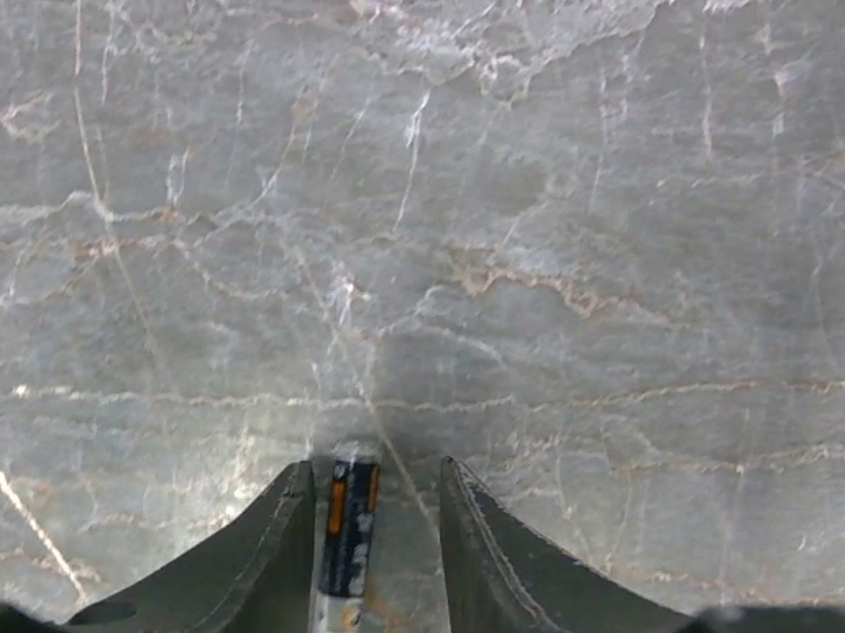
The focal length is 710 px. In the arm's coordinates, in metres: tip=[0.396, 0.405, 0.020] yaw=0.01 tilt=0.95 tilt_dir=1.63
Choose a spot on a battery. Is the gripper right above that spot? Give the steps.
Battery: pixel (355, 451)
Going straight down, the gripper lands at: (377, 476)
Offset right in the image ≈ -0.005 m
Offset up in the image ≈ 0.005 m
Image right, in the arm's axes = (cos(yaw), sin(yaw)) = (cos(0.01), sin(0.01)) = (1.000, 0.010)
Image up, in the arm's axes = (-sin(yaw), cos(yaw)) = (-0.010, 1.000)
Move = offset right × image right + offset up × image up = -0.005 × (1.000, 0.010) + 0.005 × (-0.010, 1.000) = (-0.005, 0.005) m
Goal = tip + move = (0.396, 0.405) + (-0.005, 0.005) = (0.391, 0.410) m
Length of the move = √((-0.005)² + 0.005²) = 0.007 m
Lined up (within 0.02 m)? 0.007 < 0.02, so yes
